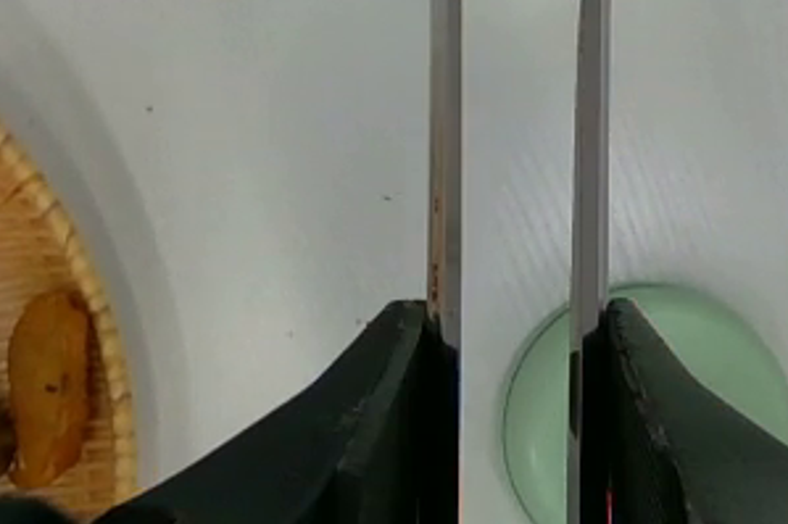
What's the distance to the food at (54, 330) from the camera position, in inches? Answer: roughly 12.6 inches
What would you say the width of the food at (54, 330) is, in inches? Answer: roughly 1.0 inches
